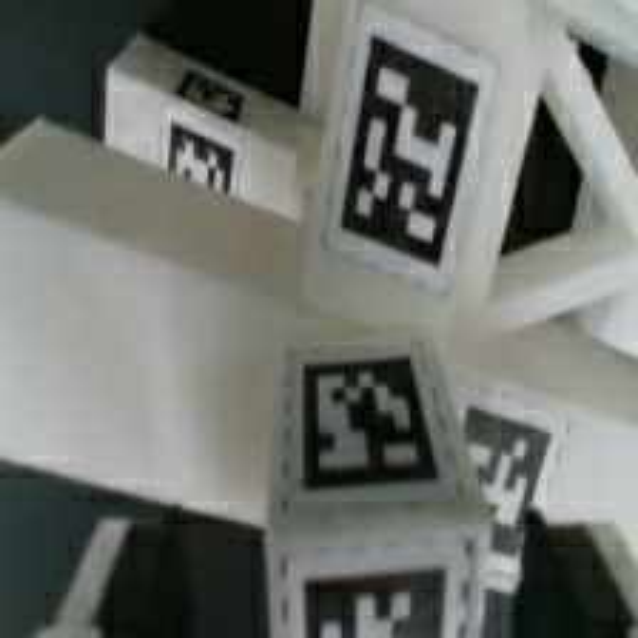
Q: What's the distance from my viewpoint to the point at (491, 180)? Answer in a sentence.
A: The point at (491, 180) appears at a camera distance of 4 inches.
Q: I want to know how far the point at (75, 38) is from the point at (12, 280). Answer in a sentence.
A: Going straight from the point at (75, 38) to the point at (12, 280) covers 4 inches.
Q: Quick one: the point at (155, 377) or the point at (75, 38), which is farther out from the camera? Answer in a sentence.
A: Of the point at (75, 38) and the point at (155, 377), the one sitting further away is the point at (75, 38).
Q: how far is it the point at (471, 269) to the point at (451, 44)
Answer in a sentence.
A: The distance of the point at (471, 269) from the point at (451, 44) is about 1 inch.
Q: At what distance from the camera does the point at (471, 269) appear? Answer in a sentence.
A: In this image, the depth of the point at (471, 269) is roughly 4 inches.
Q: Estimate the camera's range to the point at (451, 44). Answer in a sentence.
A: The image puts the point at (451, 44) at a depth of 3 inches.
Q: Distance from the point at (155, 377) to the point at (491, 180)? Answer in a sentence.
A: The point at (155, 377) lies at a distance from the point at (491, 180) of about 3 inches.
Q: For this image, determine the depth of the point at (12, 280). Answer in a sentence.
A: The point at (12, 280) lies at roughly 3 inches from the camera.
